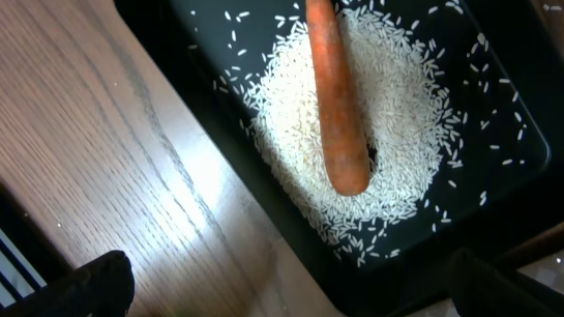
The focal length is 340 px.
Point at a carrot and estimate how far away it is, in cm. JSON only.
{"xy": [343, 137], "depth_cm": 20.6}
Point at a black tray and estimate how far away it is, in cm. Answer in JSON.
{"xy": [547, 189], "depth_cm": 22.0}
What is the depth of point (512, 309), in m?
0.07
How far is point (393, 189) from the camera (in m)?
0.24
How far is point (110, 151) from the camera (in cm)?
25.5
